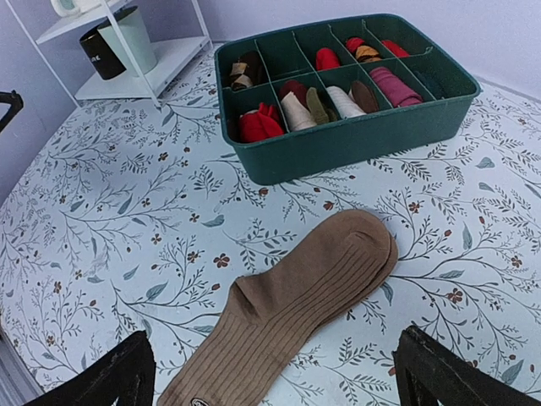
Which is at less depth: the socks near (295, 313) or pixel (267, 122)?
socks near (295, 313)

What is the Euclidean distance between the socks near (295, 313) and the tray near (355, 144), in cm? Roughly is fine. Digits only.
18

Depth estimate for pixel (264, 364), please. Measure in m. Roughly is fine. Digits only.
0.23

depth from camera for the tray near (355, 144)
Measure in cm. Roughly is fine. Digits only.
30

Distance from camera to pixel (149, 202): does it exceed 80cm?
Nope

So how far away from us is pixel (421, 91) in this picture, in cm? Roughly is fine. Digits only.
30

